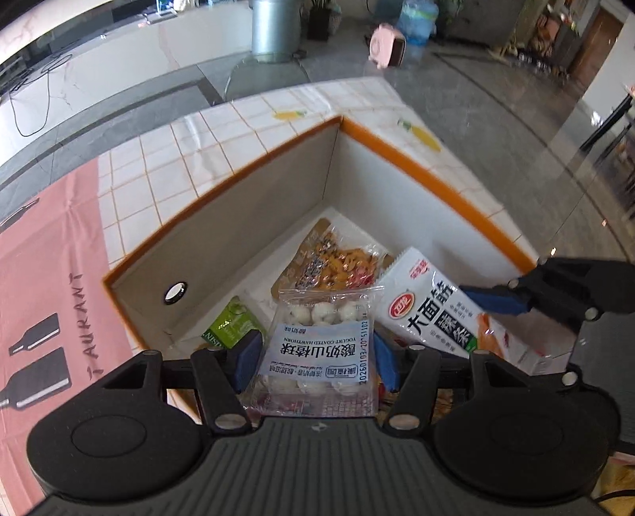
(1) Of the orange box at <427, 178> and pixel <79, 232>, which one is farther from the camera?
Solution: Pixel <79, 232>
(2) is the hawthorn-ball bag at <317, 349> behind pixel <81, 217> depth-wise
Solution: Nope
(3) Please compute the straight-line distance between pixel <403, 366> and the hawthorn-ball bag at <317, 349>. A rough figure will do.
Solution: 49 mm
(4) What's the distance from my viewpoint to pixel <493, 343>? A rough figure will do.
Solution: 180 mm
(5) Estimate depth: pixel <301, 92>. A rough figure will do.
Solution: 413 mm
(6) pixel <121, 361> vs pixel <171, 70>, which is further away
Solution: Pixel <171, 70>
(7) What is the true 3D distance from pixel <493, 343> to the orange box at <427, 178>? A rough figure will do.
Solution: 131 mm
